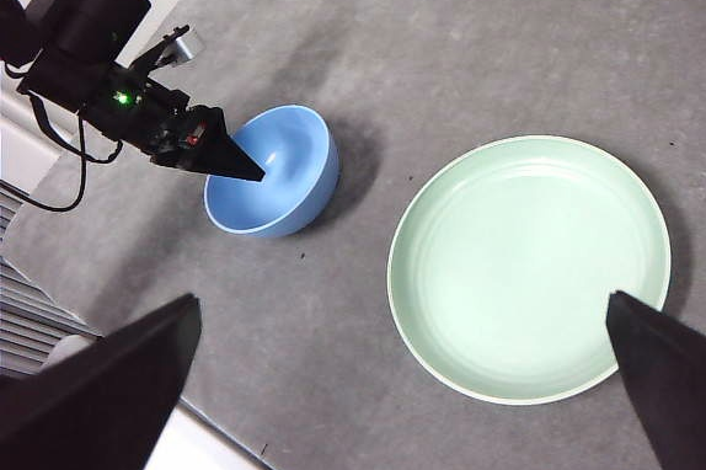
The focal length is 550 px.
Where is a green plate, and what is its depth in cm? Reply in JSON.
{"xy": [529, 270], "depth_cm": 40.5}
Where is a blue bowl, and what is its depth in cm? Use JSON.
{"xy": [278, 190], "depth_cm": 55.2}
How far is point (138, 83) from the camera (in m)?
0.444
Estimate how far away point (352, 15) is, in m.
0.665
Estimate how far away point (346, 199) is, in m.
0.521
